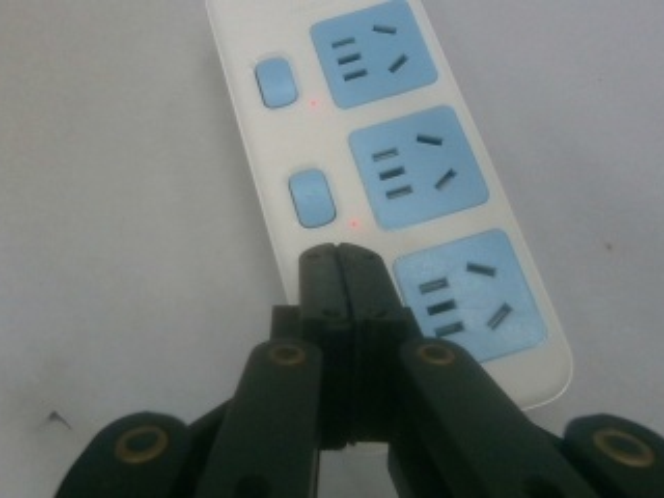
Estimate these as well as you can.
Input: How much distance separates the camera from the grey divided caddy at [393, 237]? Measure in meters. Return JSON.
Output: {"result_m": null}
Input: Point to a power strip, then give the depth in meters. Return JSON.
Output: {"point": [397, 156], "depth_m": 0.136}
